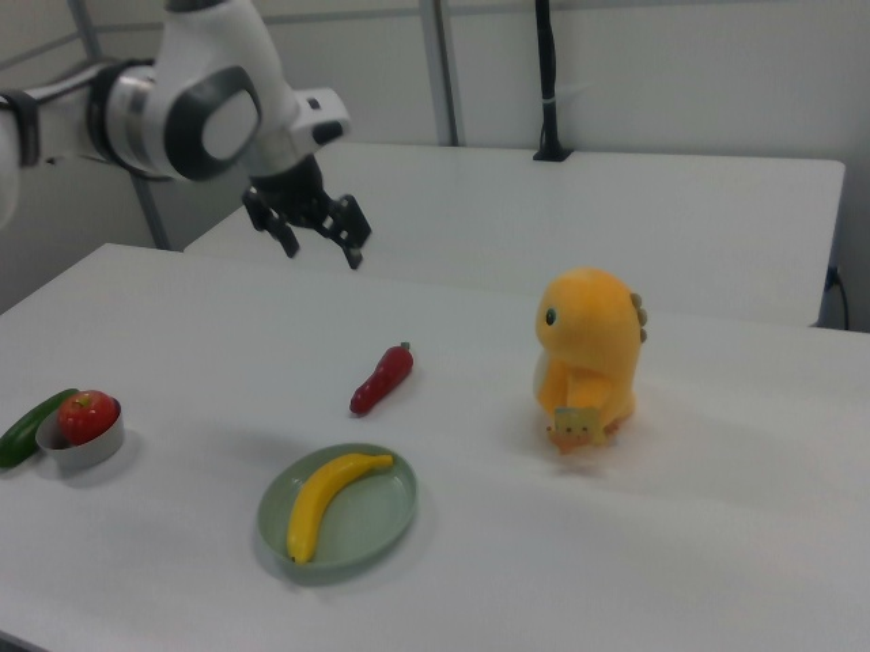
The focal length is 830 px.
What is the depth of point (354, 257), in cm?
97.6
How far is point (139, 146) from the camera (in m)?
0.739
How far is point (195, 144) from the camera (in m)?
0.728
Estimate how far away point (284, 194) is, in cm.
88.7
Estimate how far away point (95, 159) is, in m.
0.790
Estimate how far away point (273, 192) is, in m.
0.885
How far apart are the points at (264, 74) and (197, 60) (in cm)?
7.2
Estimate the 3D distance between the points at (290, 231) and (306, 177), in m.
0.139
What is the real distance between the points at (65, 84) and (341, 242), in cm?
32.6
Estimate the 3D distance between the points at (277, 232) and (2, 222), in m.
0.416
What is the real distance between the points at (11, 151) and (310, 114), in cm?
32.9
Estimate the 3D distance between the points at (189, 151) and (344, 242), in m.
0.254
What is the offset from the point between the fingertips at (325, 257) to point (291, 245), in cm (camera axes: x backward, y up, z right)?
-0.7, 1.6, -4.3
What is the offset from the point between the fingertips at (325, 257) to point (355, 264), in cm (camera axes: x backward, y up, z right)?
2.8, -1.0, 3.9
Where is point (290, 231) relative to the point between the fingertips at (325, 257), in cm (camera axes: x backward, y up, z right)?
0.1, 3.2, -4.3
